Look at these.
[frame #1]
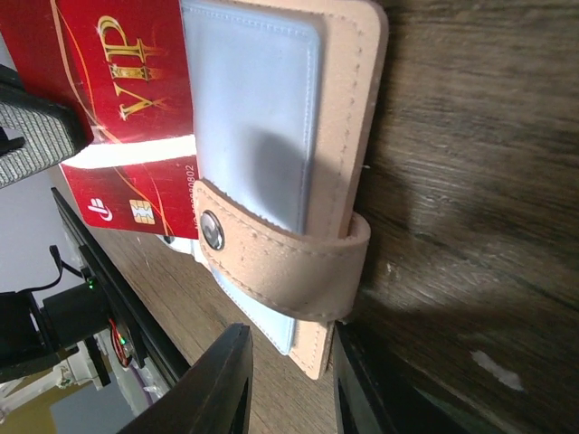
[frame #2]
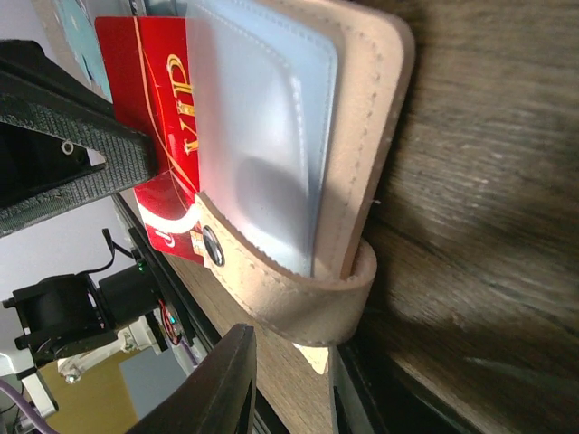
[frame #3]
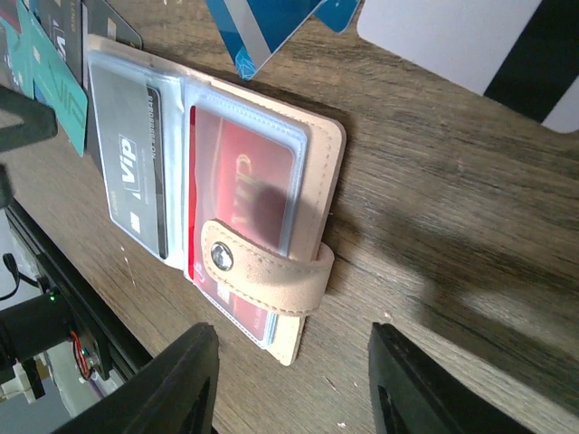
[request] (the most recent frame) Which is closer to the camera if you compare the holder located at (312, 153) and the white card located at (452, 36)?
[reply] The white card.
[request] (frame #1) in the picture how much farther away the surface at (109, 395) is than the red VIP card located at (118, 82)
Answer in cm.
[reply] ~349.3 centimetres.
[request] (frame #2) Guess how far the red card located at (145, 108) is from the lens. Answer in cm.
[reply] ~11.0 centimetres.
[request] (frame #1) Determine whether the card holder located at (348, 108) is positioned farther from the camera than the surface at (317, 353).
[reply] No.
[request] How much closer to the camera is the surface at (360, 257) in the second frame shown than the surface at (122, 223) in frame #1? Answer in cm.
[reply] 6.8 centimetres.
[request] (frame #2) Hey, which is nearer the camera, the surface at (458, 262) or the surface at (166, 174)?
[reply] The surface at (458, 262).
